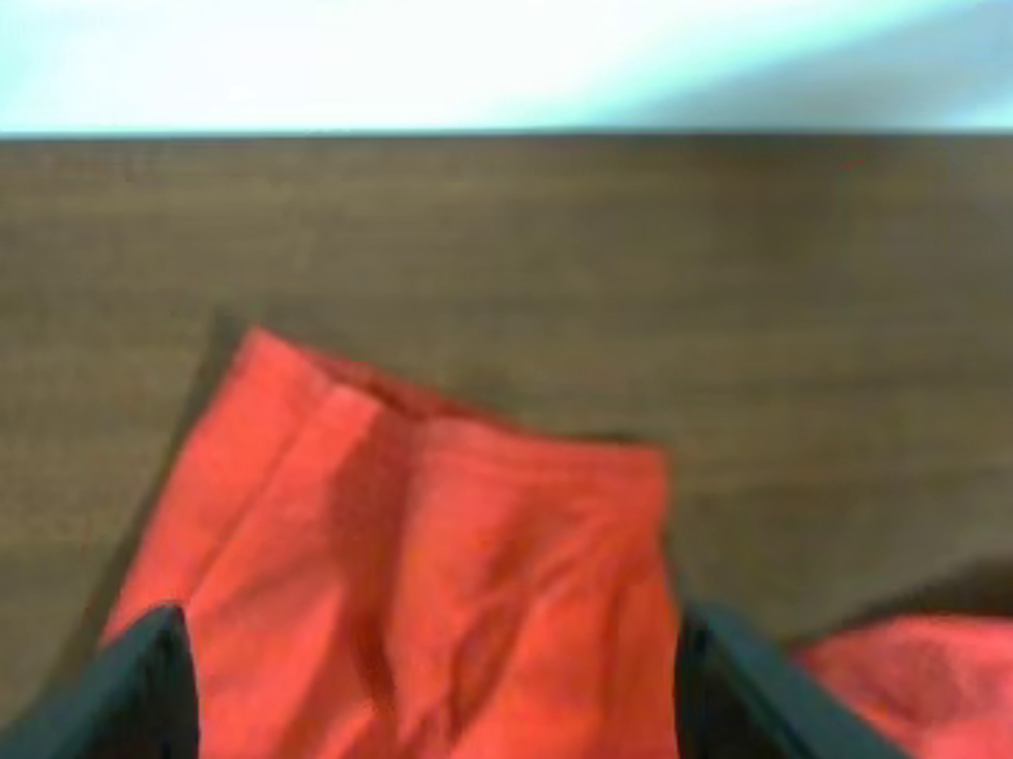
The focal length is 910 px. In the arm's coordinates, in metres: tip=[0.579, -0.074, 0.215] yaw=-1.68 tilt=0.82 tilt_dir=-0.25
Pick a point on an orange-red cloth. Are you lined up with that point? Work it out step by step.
Orange-red cloth: at (404, 553)
Going straight down, the gripper lands at: (336, 661)
Error right in the picture ≈ 0.021 m
Error up in the picture ≈ 0.035 m
Picture right, in the arm's axes = (cos(yaw), sin(yaw)) = (cos(-1.68), sin(-1.68)) = (-0.109, -0.994)
Picture up, in the arm's axes = (-sin(yaw), cos(yaw)) = (0.994, -0.109)
Move = error right × picture right + error up × picture up = 0.021 × (-0.109, -0.994) + 0.035 × (0.994, -0.109) = (0.033, -0.025) m
New position = tip + move = (0.579, -0.074) + (0.033, -0.025) = (0.612, -0.099) m
Length of the move = √(0.033² + (-0.025)²) = 0.041 m
Lined up (within 0.02 m)? 0.041 ≥ 0.02, so no
